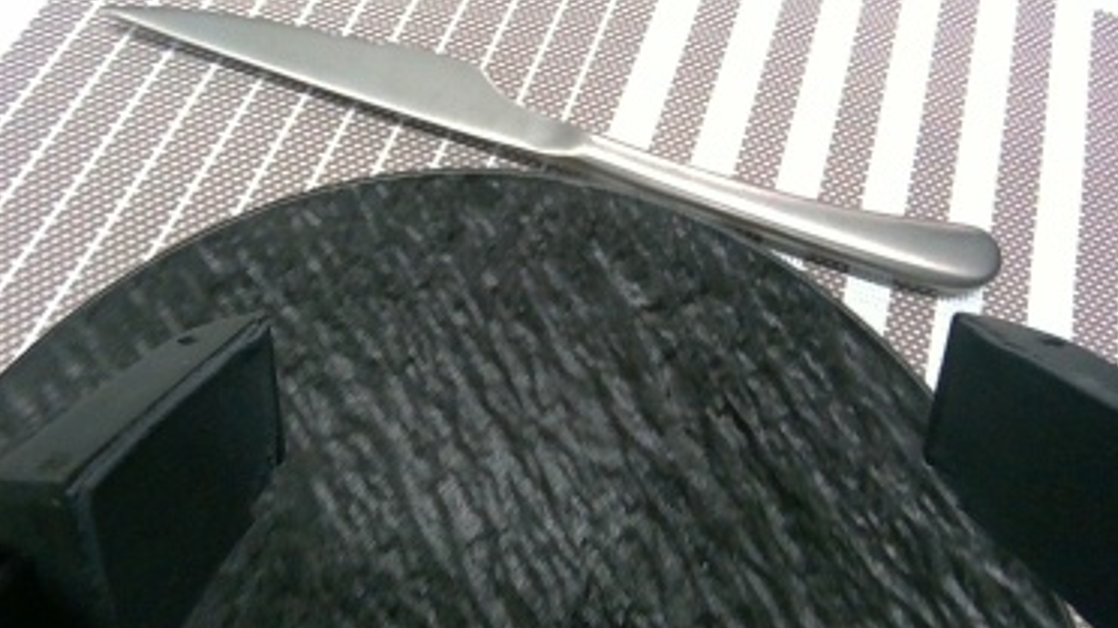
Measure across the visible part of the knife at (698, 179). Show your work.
Actual size ≈ 21.7 cm
Edges: (173, 9), (993, 275)
Size in pixels = sqrt((993 - 173)^2 + (275 - 9)^2) = 862 px
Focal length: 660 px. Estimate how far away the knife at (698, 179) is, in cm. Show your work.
Distance = focal length * actual size / size in pixels = 660 * 21.7 / 862 = 16.6 cm
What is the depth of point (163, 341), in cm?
12.3
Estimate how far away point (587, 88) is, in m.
0.174
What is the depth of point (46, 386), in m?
0.117
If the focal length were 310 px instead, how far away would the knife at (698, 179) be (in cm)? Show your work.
Distance = focal length * actual size / size in pixels = 310 * 21.7 / 862 = 7.8 cm
